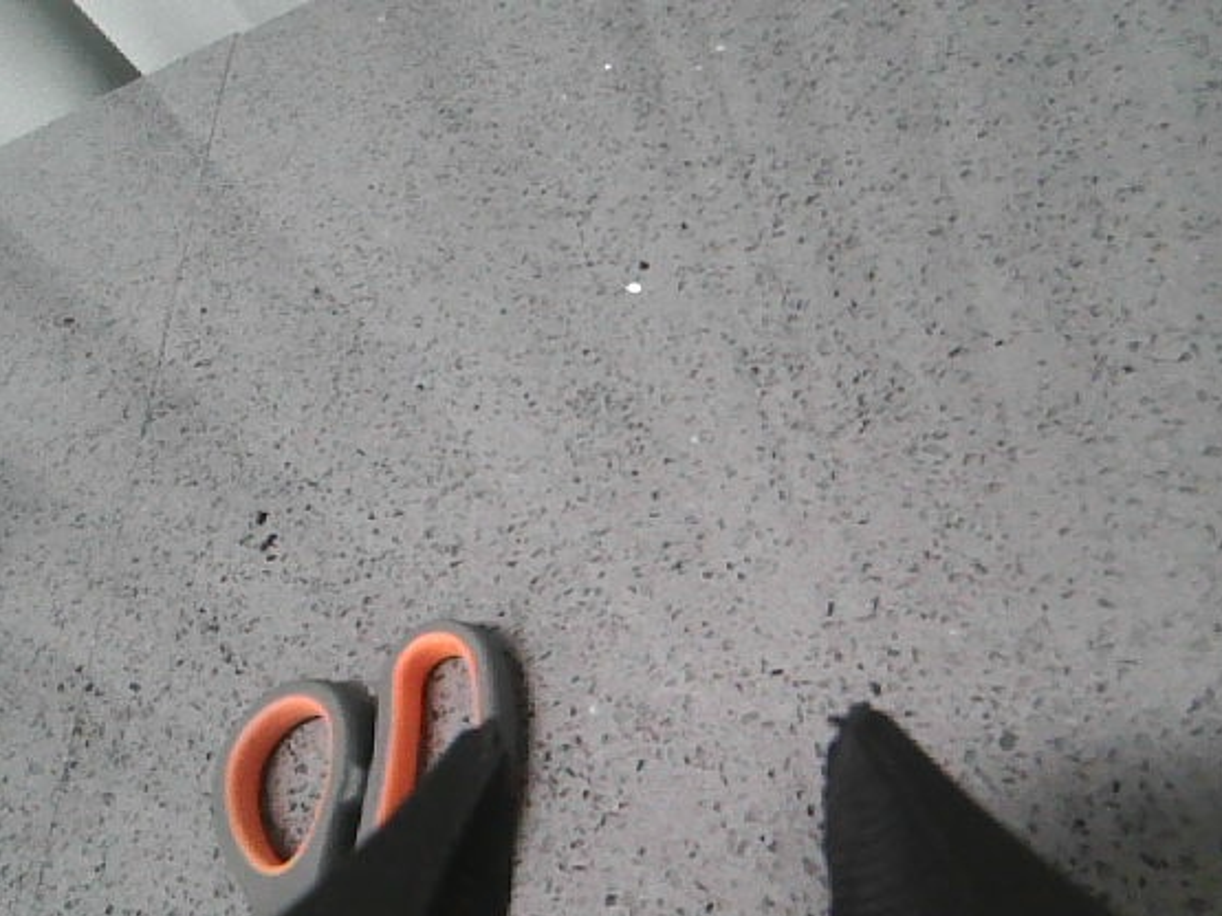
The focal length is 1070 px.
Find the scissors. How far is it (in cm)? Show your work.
Pixel: (375, 736)
Endpoints: (218, 839), (505, 654)
Apparent size = √((505 − 218)² + (839 − 654)²) = 341 px
Actual size ≈ 7.7 cm
Distance = focal length × actual size / apparent size = 1070 × 7.7 / 341 = 24.2 cm
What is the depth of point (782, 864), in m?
0.207
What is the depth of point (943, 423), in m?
0.247
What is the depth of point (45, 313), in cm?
43.2
